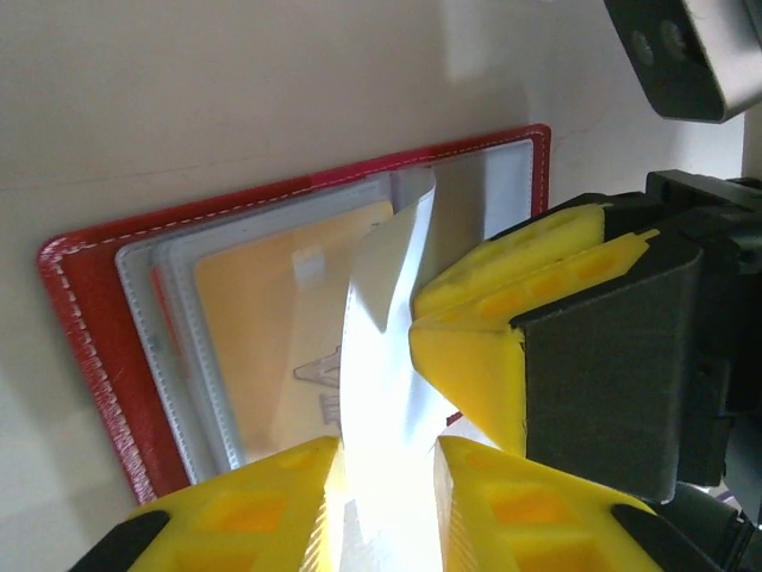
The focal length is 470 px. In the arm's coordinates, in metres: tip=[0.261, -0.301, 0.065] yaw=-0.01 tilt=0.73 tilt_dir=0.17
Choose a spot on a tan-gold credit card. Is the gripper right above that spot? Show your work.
Tan-gold credit card: pixel (274, 291)
Where the gripper would land: (293, 388)
Error right in the picture: about -0.002 m
Error up in the picture: about 0.027 m
Picture right, in the arm's axes = (cos(yaw), sin(yaw)) = (cos(-0.01), sin(-0.01)) = (1.000, -0.010)
Picture up, in the arm's axes = (-sin(yaw), cos(yaw)) = (0.010, 1.000)
Move = error right * picture right + error up * picture up = -0.002 * (1.000, -0.010) + 0.027 * (0.010, 1.000) = (-0.002, 0.027) m
Target = tip + move = (0.261, -0.301) + (-0.002, 0.027) = (0.259, -0.274) m
Distance to move = sqrt((-0.002)^2 + 0.027^2) = 0.027 m
Lined up (within 0.02 m)? 0.027 >= 0.02, so no
